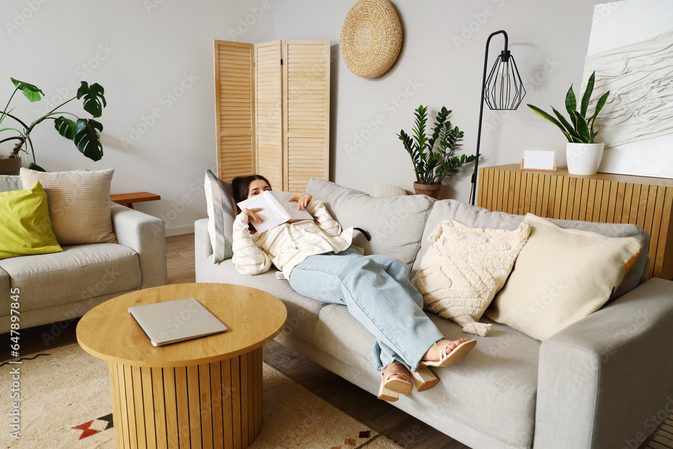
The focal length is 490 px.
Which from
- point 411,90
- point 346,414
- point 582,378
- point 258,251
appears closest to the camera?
point 582,378

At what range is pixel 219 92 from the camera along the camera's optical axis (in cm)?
434

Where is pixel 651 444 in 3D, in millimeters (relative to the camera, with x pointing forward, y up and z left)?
(1632, -740, -1060)

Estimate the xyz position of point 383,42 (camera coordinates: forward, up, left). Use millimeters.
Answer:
(3777, 1420, -364)

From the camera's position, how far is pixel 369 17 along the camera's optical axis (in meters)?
3.84

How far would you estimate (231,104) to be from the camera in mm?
4461

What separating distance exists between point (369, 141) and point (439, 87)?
2.63ft

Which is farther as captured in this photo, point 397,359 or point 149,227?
point 149,227

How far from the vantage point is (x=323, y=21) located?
4383mm

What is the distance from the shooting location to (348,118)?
4312mm

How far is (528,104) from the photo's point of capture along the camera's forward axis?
303cm

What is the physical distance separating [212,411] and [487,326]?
36.0 inches

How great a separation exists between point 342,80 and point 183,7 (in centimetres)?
152

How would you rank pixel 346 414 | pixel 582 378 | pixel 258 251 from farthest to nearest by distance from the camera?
pixel 258 251, pixel 346 414, pixel 582 378

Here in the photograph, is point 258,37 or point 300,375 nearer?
point 300,375

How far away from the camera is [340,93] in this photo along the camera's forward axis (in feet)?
14.3

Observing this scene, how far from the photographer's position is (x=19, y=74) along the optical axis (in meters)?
3.52

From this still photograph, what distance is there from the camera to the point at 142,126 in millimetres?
4156

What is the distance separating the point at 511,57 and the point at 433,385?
2.23 m

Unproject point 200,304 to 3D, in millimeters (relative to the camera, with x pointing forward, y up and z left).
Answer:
(1721, -284, 483)

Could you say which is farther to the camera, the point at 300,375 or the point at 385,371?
the point at 300,375

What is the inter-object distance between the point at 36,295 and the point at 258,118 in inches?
111

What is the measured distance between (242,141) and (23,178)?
2.26 meters
